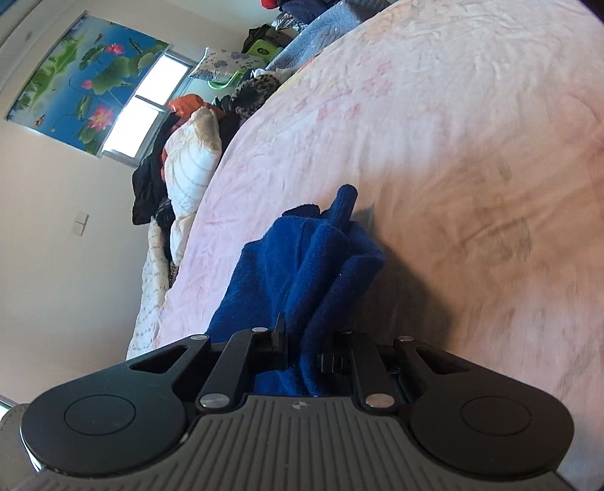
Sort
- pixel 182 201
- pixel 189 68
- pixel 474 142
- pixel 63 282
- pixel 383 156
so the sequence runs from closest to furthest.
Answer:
1. pixel 474 142
2. pixel 383 156
3. pixel 182 201
4. pixel 63 282
5. pixel 189 68

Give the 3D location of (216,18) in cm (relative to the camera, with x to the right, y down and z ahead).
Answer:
(-78.5, -226.7, 192.4)

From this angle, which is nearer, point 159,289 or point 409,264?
point 409,264

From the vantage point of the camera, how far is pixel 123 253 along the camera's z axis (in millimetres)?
1857

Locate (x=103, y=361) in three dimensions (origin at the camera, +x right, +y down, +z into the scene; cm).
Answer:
(-158.6, 88.2, 176.7)

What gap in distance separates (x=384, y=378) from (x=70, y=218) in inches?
92.36

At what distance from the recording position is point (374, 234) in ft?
0.651

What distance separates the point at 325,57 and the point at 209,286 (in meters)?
0.457

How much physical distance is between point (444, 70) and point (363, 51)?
0.180 m

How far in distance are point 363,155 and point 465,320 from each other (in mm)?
173

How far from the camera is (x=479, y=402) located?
0.050 metres

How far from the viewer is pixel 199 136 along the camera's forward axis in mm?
704

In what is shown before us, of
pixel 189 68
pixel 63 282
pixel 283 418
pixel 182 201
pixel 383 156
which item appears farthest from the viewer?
pixel 189 68

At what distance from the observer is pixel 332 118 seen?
12.28 inches

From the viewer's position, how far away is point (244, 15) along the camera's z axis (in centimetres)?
185.9

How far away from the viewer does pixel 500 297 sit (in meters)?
0.109

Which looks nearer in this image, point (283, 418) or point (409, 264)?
point (283, 418)

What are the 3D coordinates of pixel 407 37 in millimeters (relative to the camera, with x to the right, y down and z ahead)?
(126, -248, 236)

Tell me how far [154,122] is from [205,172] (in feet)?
5.650

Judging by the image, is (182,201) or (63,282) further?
(63,282)

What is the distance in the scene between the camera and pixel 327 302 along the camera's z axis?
0.111m

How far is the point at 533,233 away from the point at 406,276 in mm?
83

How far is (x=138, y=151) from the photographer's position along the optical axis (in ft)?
6.167
